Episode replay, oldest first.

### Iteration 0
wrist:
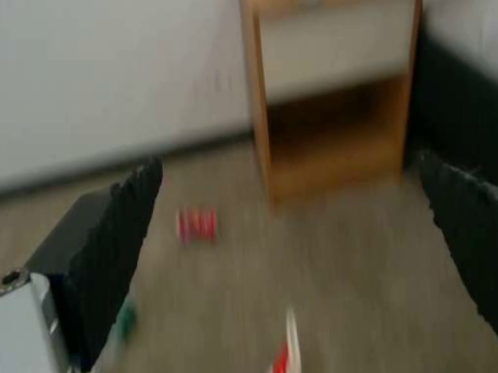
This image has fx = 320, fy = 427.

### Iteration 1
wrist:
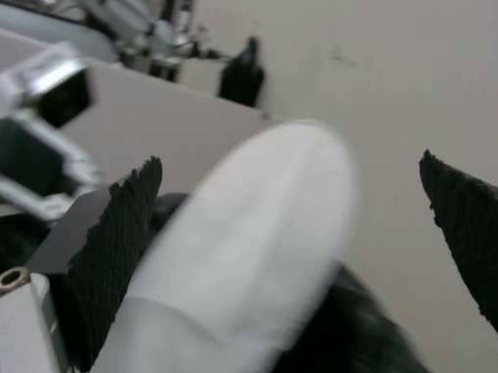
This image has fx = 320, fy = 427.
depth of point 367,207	1.121 m
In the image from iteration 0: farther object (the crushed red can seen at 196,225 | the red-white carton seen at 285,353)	the crushed red can
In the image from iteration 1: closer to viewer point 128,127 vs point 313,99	point 128,127
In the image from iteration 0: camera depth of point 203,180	1.055 m
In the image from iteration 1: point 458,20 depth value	0.905 m
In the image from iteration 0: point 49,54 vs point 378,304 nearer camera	point 378,304
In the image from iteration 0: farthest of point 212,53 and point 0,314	point 212,53
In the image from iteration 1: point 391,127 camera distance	1.066 m
